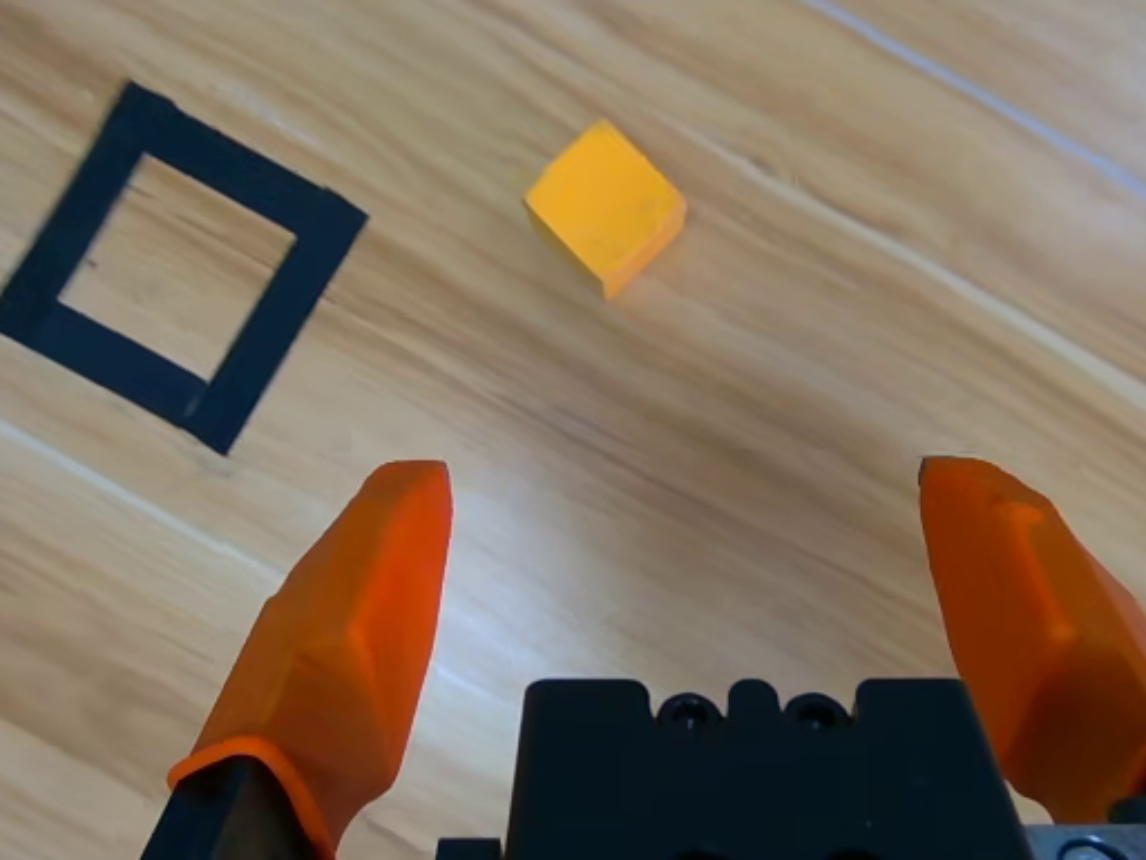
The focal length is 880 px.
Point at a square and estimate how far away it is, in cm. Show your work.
Pixel: (144, 126)
Opposite edges: (108, 386), (244, 148)
Size in pixels = √((244 − 108)² + (386 − 148)²) = 274 px
Real size ≈ 10.0 cm
Depth = focal length × real size ÷ size in pixels = 880 × 10.0 ÷ 274 = 32.1 cm
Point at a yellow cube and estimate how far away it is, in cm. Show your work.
Pixel: (599, 199)
Opposite edges: (557, 159), (653, 256)
Size in pixels = √((653 − 557)² + (256 − 159)²) = 136 px
Real size ≈ 4.4 cm
Depth = focal length × real size ÷ size in pixels = 880 × 4.4 ÷ 136 = 28.5 cm
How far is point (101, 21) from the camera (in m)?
0.318
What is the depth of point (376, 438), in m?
0.317
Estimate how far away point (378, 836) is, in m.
0.313
